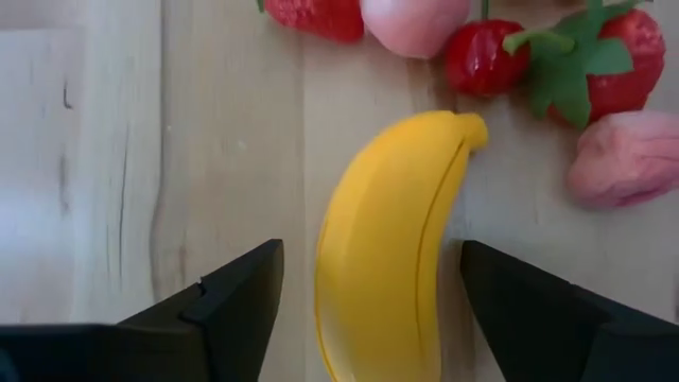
Q: What distance is the yellow banana near (386, 244) from the camera at?
A: 89 millimetres
Q: From the camera's point of view, which is nearer: pixel (413, 275) or pixel (421, 101)?
A: pixel (413, 275)
Q: From where this photo was taken, how far away is pixel (453, 158)?
A: 96 millimetres
Q: depth of pixel (383, 119)
A: 120 millimetres
